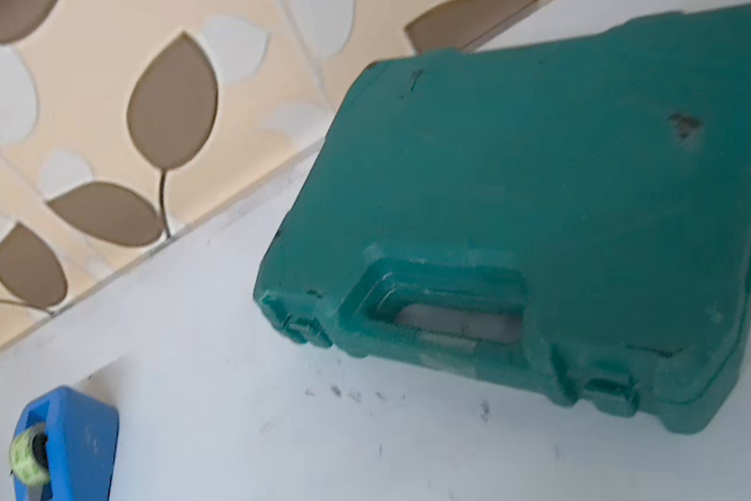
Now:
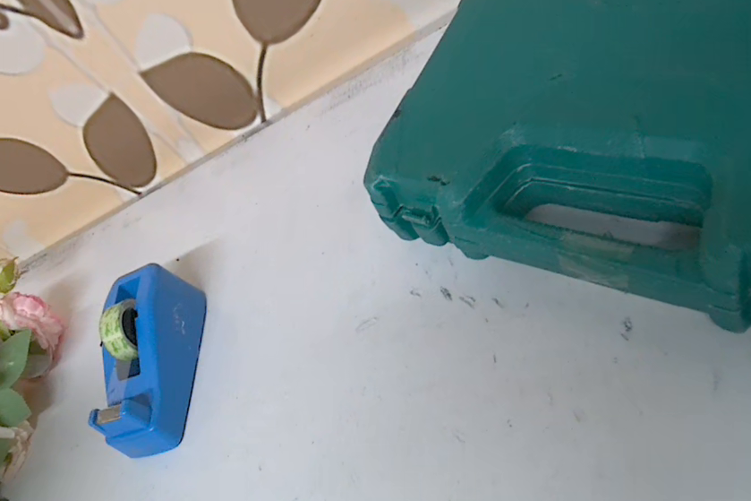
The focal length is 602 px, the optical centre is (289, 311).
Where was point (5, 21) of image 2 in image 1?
out of view
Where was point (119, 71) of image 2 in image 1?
[25, 202]
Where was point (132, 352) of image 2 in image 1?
[43, 477]
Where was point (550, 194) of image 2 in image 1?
[413, 297]
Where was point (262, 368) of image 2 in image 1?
[174, 478]
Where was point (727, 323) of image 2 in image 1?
[557, 400]
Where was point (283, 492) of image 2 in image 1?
out of view
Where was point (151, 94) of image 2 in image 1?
[58, 220]
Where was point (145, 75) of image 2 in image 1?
[51, 204]
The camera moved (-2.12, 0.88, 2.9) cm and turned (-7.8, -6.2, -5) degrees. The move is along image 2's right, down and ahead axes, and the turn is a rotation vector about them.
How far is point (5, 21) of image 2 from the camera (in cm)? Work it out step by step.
Same point in image 1: out of view, so can't triangulate
Estimated depth ≈ 47.8 cm
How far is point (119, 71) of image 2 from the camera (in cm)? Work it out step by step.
Same point in image 1: (25, 202)
Lens distortion: small, but non-square pixels can throw off triangulation
Estimated depth ≈ 50.9 cm
